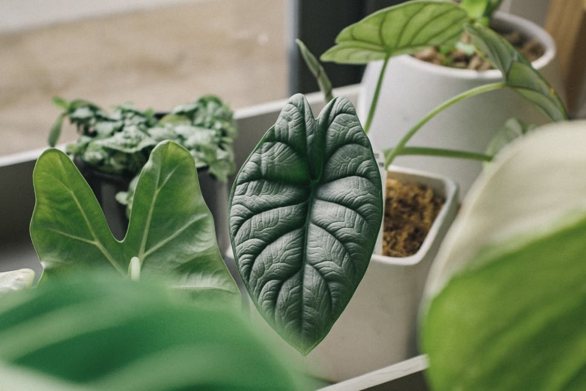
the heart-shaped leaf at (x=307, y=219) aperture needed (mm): 69
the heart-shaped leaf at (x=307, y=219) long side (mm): 115
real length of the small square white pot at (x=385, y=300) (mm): 134
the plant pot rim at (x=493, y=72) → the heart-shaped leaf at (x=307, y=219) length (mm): 234
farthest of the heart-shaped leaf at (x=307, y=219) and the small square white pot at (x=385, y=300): small square white pot
